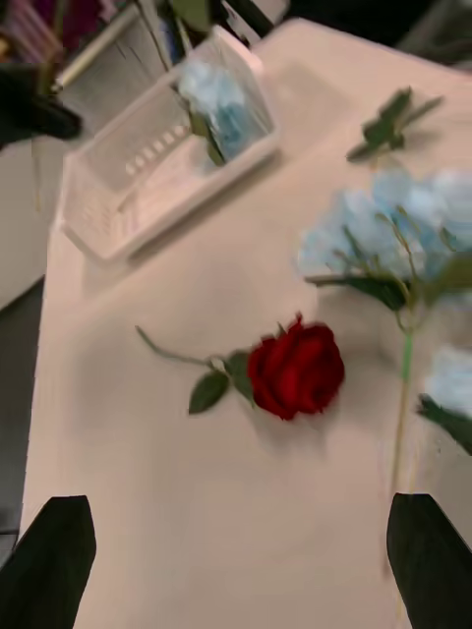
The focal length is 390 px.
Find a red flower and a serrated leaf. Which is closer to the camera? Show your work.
Red flower: pixel (300, 368), depth ≈ 29.5 cm
Serrated leaf: pixel (206, 391), depth ≈ 40.6 cm
Comparison: 29.5 < 40.6
Closer to the camera: red flower
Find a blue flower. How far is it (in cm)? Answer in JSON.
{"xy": [449, 380], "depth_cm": 20.8}
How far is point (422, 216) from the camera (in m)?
0.278
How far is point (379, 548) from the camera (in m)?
0.257
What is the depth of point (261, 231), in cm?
49.9
